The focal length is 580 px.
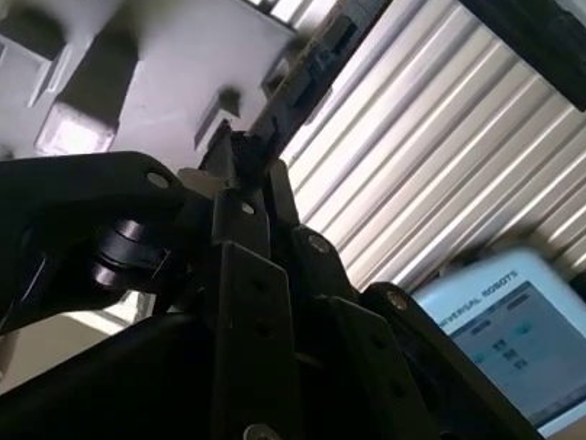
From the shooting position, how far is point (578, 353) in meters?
0.52

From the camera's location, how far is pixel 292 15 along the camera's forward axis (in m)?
0.36

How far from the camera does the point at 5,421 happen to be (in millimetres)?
58

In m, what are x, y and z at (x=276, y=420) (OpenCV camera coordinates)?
(-0.002, 0.024, 0.070)

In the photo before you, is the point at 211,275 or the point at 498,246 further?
the point at 498,246

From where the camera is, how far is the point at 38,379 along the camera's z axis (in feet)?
0.22

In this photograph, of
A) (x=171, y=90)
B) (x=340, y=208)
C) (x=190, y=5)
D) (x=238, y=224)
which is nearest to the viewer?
(x=238, y=224)

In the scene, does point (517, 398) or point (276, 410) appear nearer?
point (276, 410)

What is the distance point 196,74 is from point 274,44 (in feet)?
0.18

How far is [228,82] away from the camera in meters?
0.37

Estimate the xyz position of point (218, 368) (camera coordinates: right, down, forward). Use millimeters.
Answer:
(-9, 18, 72)

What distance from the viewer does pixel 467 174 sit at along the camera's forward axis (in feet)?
1.45

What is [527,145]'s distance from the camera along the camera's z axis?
0.44 meters

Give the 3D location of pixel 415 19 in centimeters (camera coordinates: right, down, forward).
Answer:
(7.8, -12.8, 37.2)

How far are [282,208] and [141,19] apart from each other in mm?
255

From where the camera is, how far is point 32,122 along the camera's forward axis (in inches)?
14.28

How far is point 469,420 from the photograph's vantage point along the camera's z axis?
0.10m

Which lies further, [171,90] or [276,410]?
[171,90]

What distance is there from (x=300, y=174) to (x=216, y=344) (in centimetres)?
34.8

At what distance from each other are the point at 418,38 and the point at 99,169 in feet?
1.05

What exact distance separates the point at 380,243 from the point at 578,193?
15.4cm

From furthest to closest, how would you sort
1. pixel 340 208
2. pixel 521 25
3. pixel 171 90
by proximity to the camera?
pixel 340 208, pixel 171 90, pixel 521 25

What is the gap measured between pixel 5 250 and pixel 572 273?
51.6 cm
